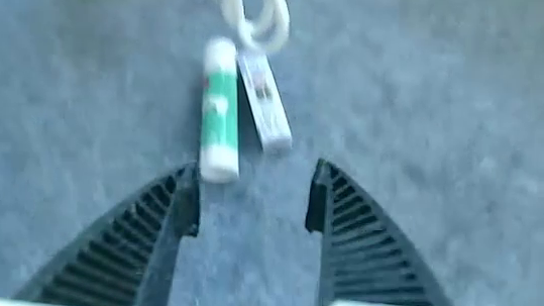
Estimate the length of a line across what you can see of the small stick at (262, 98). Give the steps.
Real size ≈ 1.6 cm
Edge pixels: (249, 103), (278, 94)
Size in pixels = √((278 − 249)² + (103 − 94)²) = 30 px
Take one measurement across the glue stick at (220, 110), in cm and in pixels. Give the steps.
Real size ≈ 1.9 cm
Edge pixels: (202, 110), (237, 110)
Size in pixels = 237 − 202 = 35 px
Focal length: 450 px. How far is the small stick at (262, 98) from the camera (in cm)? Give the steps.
Distance = focal length × real size / size in pixels = 450 × 1.6 / 30 = 24.0 cm
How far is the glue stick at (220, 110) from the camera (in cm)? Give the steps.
Distance = focal length × real size / size in pixels = 450 × 1.9 / 35 = 24.4 cm
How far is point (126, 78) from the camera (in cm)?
27.5
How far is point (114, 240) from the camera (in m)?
0.095
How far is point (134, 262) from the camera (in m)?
0.090
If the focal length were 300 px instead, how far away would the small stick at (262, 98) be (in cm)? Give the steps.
Distance = focal length × real size / size in pixels = 300 × 1.6 / 30 = 16.0 cm
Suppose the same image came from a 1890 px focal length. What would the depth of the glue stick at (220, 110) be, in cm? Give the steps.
Distance = focal length × real size / size in pixels = 1890 × 1.9 / 35 = 102.6 cm
